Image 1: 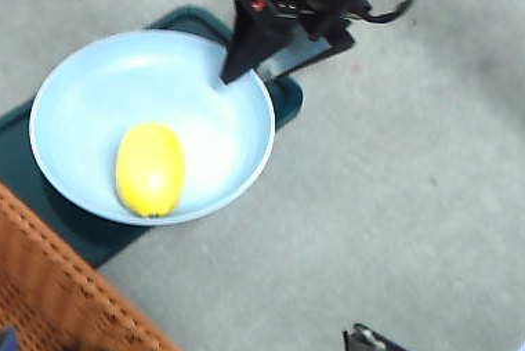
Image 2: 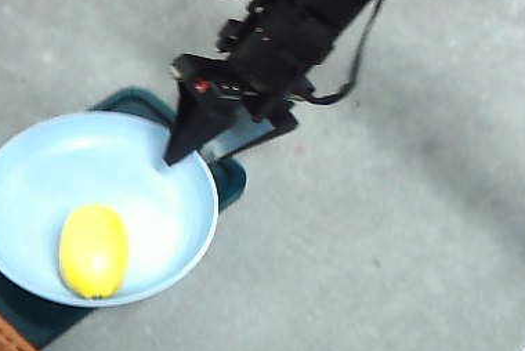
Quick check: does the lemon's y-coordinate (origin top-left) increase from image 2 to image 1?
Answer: no
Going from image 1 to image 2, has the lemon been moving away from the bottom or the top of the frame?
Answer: the top
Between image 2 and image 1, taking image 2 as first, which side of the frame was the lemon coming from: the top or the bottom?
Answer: the bottom
